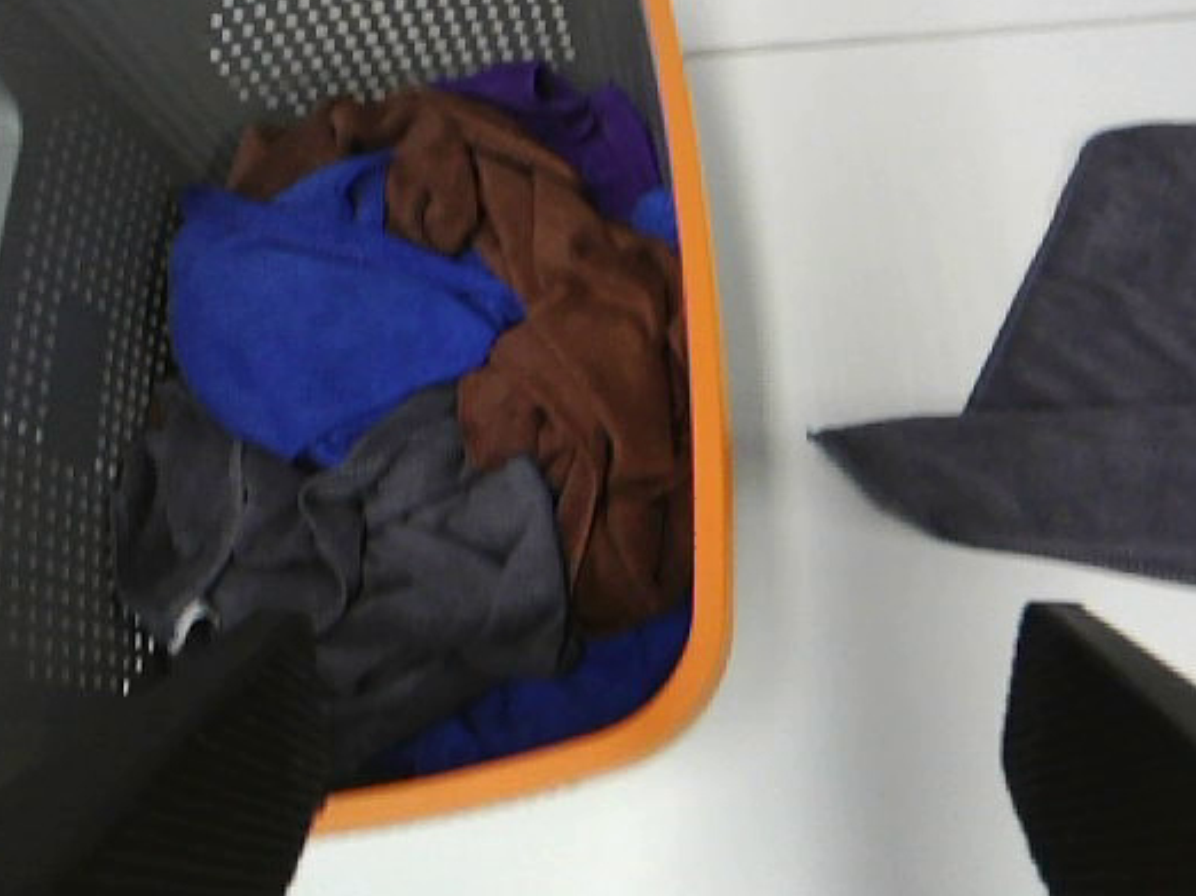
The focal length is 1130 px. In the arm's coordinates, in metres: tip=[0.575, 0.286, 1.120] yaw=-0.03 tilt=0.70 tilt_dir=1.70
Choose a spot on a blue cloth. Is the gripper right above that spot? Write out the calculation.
Blue cloth: pixel (315, 319)
Spot straight below the gripper: (753, 751)
Gap right in the picture ~ -0.191 m
Gap up in the picture ~ 0.180 m
Picture right, in the arm's axes = (cos(yaw), sin(yaw)) = (cos(-0.03), sin(-0.03)) = (1.000, -0.030)
Picture up, in the arm's axes = (-sin(yaw), cos(yaw)) = (0.030, 1.000)
Move = gap right * picture right + gap up * picture up = -0.191 * (1.000, -0.030) + 0.180 * (0.030, 1.000) = (-0.186, 0.186) m
New position = tip + move = (0.575, 0.286) + (-0.186, 0.186) = (0.389, 0.472) m
Distance to move = sqrt((-0.186)**2 + 0.186**2) = 0.263 m
Lined up (within 0.02 m)? 0.263 >= 0.02, so no
